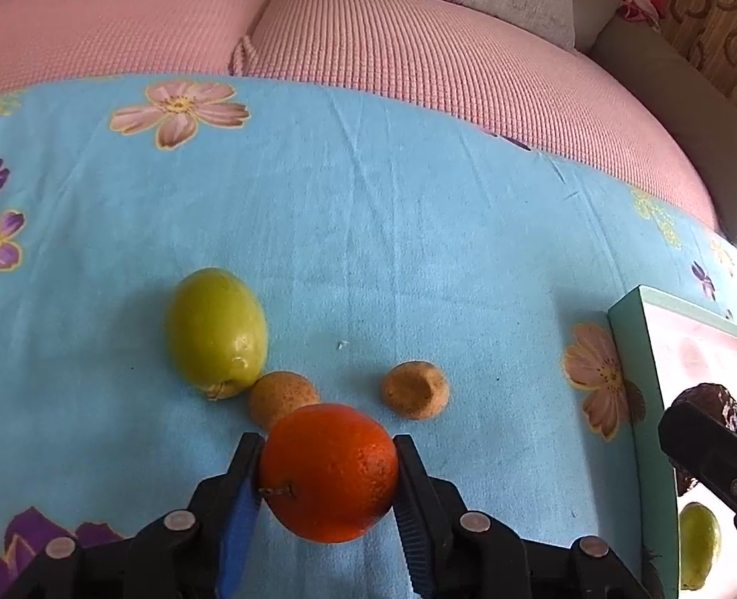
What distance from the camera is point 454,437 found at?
16.4cm

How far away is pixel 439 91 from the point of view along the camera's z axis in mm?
351

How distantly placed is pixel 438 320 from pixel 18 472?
0.196 m

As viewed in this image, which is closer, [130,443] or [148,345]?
[130,443]

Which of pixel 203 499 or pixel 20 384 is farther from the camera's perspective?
pixel 20 384

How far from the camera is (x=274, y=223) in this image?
19.4 cm

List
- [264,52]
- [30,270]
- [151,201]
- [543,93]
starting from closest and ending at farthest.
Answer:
[30,270]
[151,201]
[264,52]
[543,93]

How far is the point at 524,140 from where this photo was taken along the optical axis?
0.364 metres

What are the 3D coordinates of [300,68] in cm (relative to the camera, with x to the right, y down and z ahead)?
(-5.6, -21.5, 33.0)

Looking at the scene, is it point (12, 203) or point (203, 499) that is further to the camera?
point (12, 203)

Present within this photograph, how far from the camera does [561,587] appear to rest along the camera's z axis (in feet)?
0.207

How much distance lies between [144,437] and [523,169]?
30.2 cm

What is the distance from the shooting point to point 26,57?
24.6 centimetres

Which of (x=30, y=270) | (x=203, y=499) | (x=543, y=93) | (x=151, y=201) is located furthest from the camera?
(x=543, y=93)

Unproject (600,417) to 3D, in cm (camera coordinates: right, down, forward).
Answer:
(13.1, 6.1, 19.3)

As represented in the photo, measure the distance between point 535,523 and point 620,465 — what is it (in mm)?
72

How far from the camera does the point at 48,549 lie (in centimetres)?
5.2

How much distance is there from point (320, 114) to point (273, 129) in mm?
38

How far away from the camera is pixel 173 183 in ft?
0.620

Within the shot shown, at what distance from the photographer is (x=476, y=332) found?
196 mm

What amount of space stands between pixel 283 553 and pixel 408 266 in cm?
14.4

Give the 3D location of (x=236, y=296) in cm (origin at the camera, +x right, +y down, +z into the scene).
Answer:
(-4.7, -0.1, 14.1)

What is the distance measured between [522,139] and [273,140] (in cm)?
26.0
